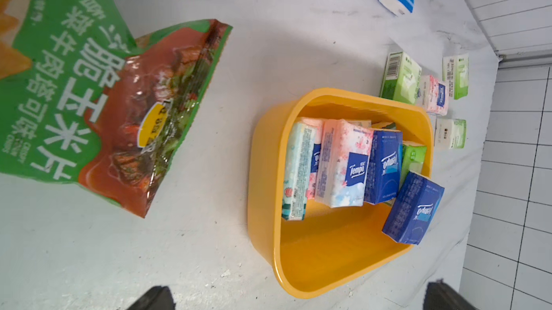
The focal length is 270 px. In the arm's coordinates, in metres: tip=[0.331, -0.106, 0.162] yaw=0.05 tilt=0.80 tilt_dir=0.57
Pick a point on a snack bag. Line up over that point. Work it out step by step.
Snack bag: at (32, 91)
Going straight down, the gripper lands at: (164, 198)
Offset right in the image: about -0.066 m
Offset up in the image: about 0.070 m
Image right, in the arm's axes = (cos(yaw), sin(yaw)) = (cos(0.05), sin(0.05)) = (0.999, 0.050)
Image up, in the arm's axes = (-sin(yaw), cos(yaw)) = (-0.050, 0.999)
Move = offset right * image right + offset up * image up = -0.066 * (0.999, 0.050) + 0.070 * (-0.050, 0.999) = (-0.069, 0.067) m
Target = tip + move = (0.331, -0.106) + (-0.069, 0.067) = (0.262, -0.039) m
Length of the move = sqrt((-0.069)^2 + 0.067^2) = 0.096 m
Lined up to begin with (within 0.02 m)? 0.096 >= 0.02, so no
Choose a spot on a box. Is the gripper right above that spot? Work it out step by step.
Box: at (417, 202)
Going straight down, the gripper lands at: (164, 198)
Offset right in the image: about 0.229 m
Offset up in the image: about -0.029 m
Image right, in the arm's axes = (cos(yaw), sin(yaw)) = (cos(0.05), sin(0.05)) = (0.999, 0.050)
Image up, in the arm's axes = (-sin(yaw), cos(yaw)) = (-0.050, 0.999)
Move = offset right * image right + offset up * image up = 0.229 * (0.999, 0.050) + (-0.029) * (-0.050, 0.999) = (0.230, -0.018) m
Target = tip + move = (0.331, -0.106) + (0.230, -0.018) = (0.561, -0.124) m
Length of the move = sqrt(0.230^2 + (-0.018)^2) = 0.231 m
Lined up (within 0.02 m)? 0.231 >= 0.02, so no
